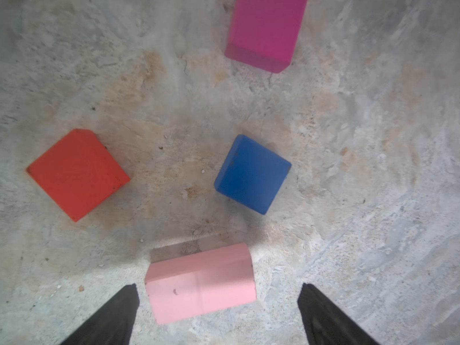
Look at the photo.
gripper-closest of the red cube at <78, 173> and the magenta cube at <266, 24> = The red cube.
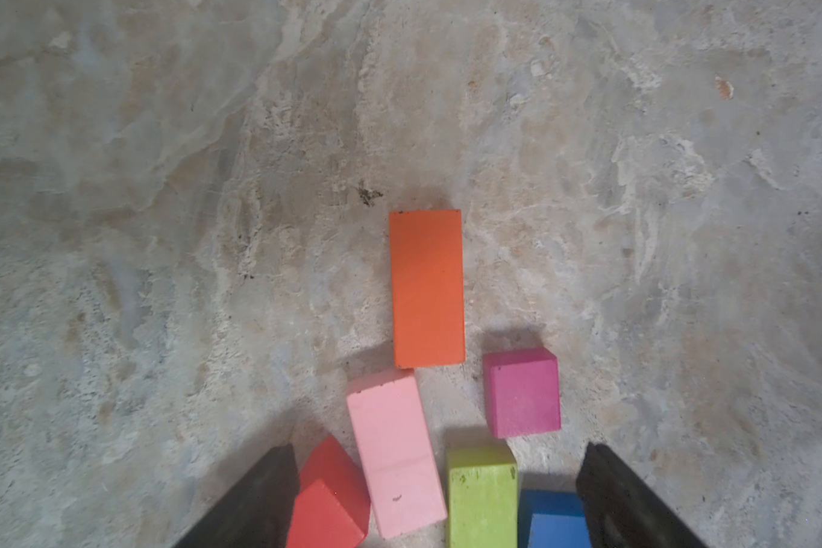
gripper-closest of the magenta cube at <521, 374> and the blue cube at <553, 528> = The magenta cube.
